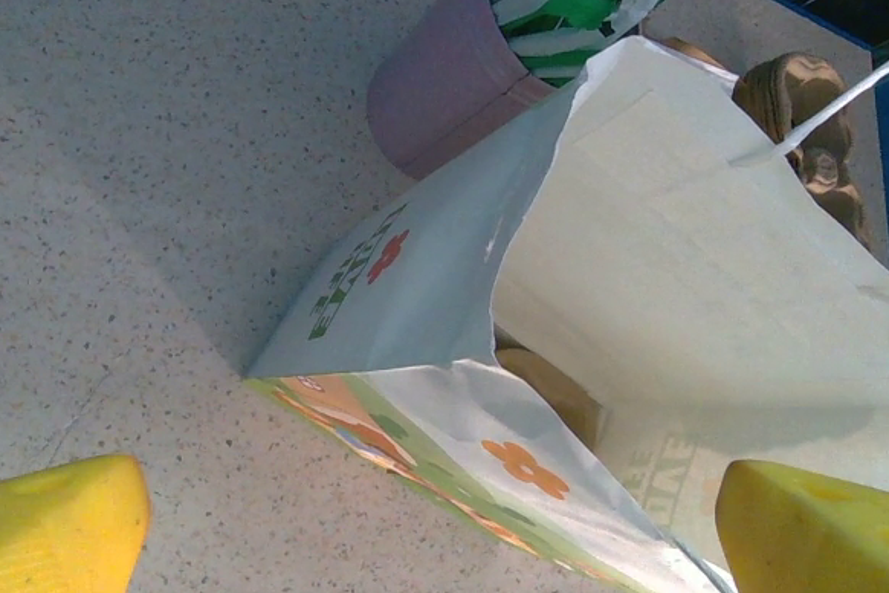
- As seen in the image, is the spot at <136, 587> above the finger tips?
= no
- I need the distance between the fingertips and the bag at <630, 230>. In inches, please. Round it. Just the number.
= 7
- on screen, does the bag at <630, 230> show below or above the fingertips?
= above
